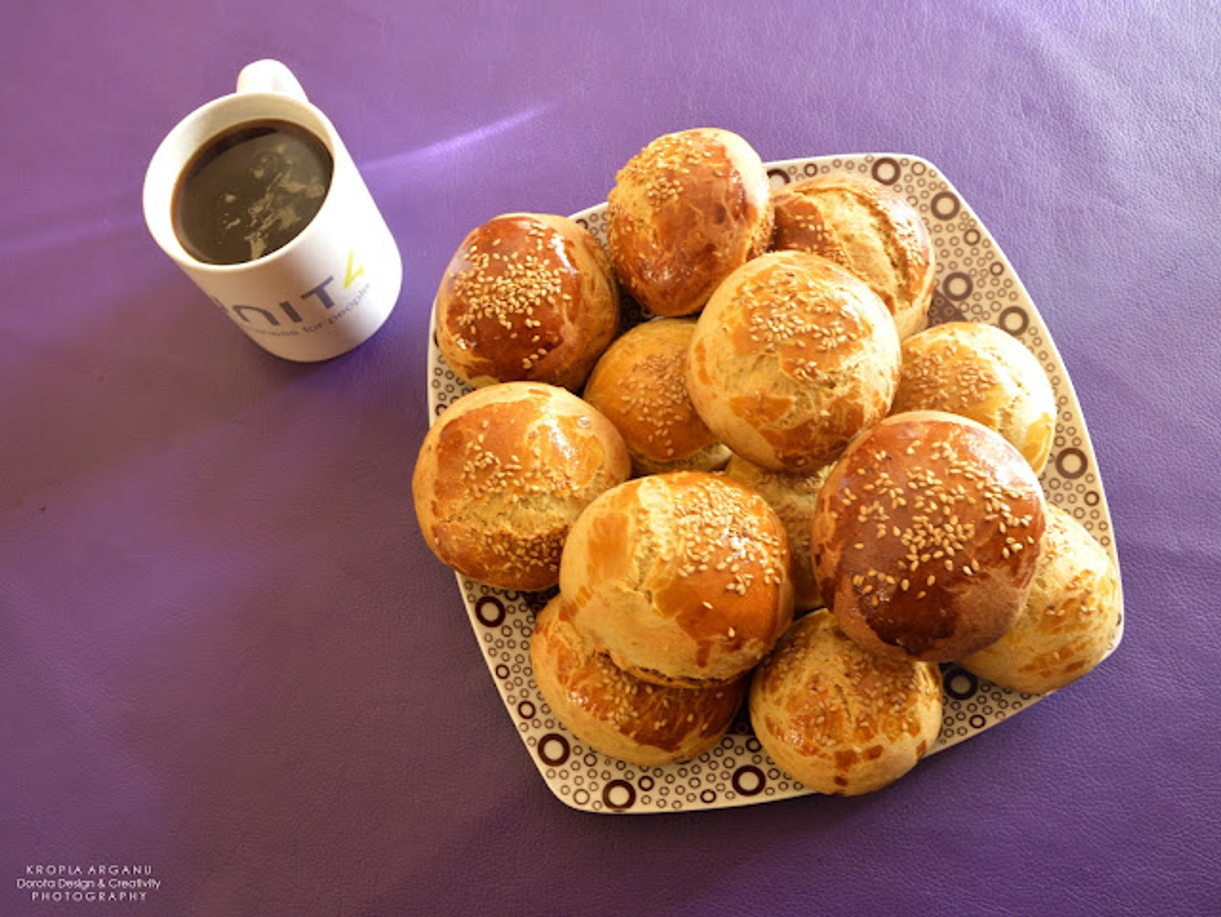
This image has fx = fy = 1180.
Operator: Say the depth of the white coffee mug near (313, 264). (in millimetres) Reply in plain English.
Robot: That's 478 mm.
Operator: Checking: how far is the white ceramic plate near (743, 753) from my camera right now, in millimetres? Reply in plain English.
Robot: That's 467 mm.
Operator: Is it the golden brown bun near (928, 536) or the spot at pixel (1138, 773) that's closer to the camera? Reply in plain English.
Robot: The golden brown bun near (928, 536), I think.
